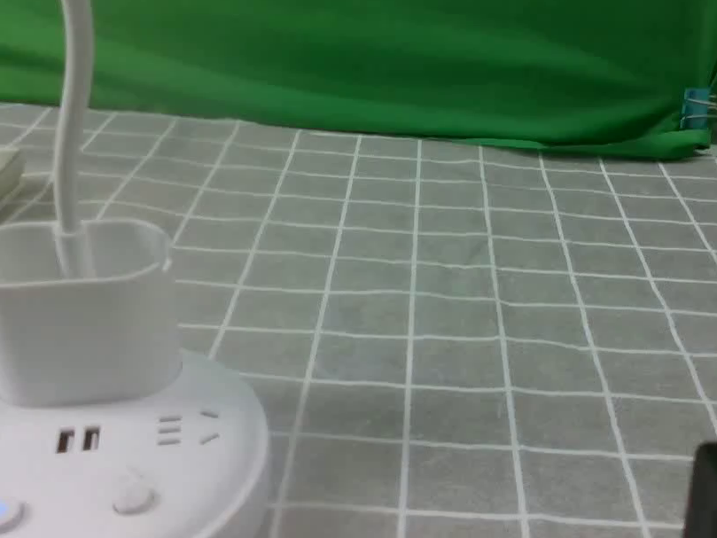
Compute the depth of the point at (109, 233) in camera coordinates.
The point at (109, 233) sits about 0.325 metres away.

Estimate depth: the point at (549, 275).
Close to 0.470 metres.

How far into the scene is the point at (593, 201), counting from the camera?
About 0.559 metres.

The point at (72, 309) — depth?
The depth is 0.300 metres.

